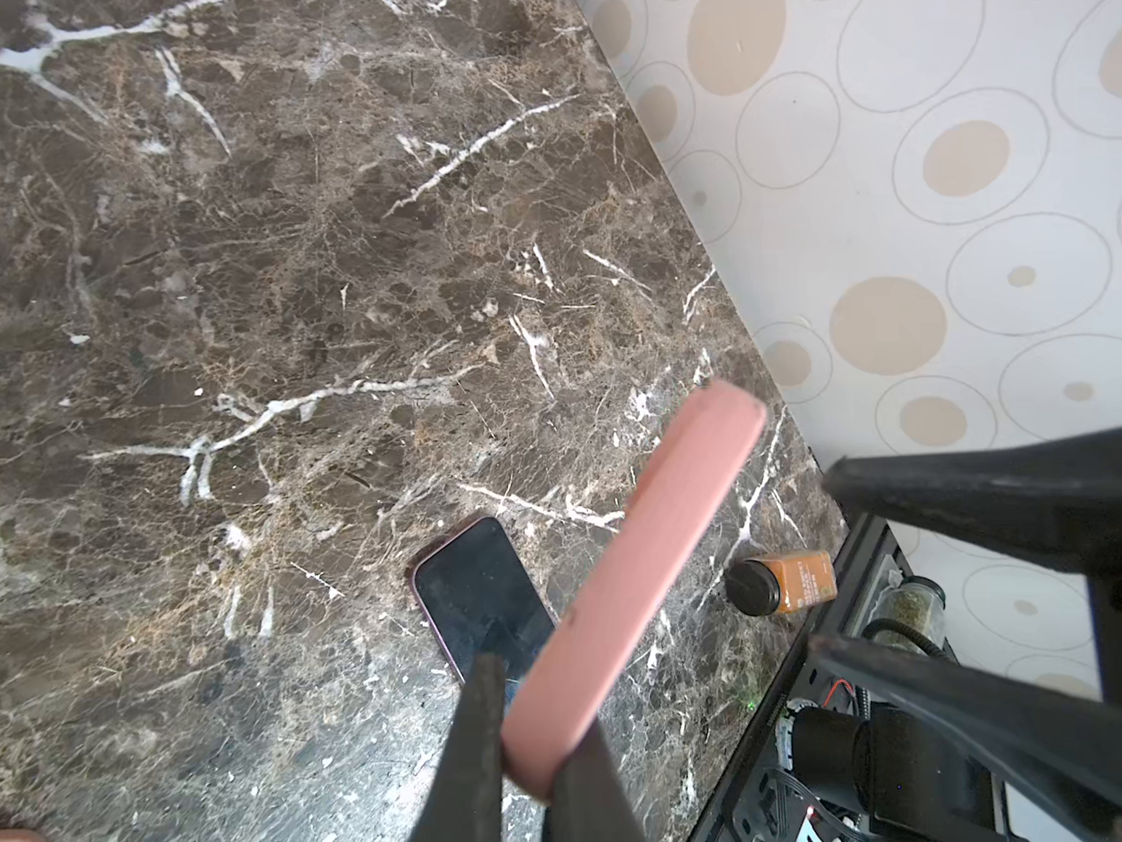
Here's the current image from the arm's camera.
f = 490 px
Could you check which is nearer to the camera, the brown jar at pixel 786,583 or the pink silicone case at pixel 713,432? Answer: The pink silicone case is closest.
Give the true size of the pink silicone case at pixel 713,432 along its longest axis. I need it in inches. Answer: 2.6 inches, roughly.
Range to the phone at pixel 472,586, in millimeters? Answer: 312 millimeters.
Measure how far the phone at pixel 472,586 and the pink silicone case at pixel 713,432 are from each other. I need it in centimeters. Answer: The distance is about 26.1 centimeters.
